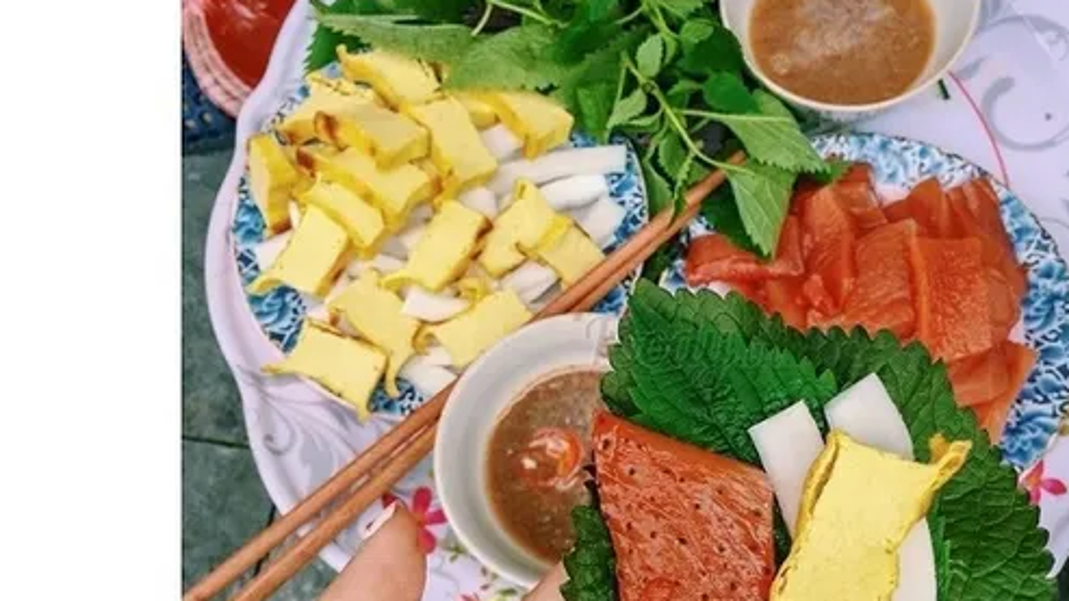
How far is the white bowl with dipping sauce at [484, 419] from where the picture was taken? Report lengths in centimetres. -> The depth of the white bowl with dipping sauce at [484, 419] is 58.6 cm.
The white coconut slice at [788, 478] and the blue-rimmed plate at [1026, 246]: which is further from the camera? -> Of the pair the white coconut slice at [788, 478] and the blue-rimmed plate at [1026, 246], the one farther out is the blue-rimmed plate.
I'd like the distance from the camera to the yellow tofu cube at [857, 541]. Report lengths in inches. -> The camera sees the yellow tofu cube at [857, 541] at a depth of 17.8 in.
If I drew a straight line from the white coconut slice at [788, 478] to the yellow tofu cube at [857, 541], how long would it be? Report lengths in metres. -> As the crow flies, the white coconut slice at [788, 478] to the yellow tofu cube at [857, 541] is 0.025 m.
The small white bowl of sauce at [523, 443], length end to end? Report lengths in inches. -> Judging from the image, the small white bowl of sauce at [523, 443] is about 3.2 in long.
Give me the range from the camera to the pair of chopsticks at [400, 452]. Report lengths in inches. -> In this image, the depth of the pair of chopsticks at [400, 452] is roughly 22.7 in.
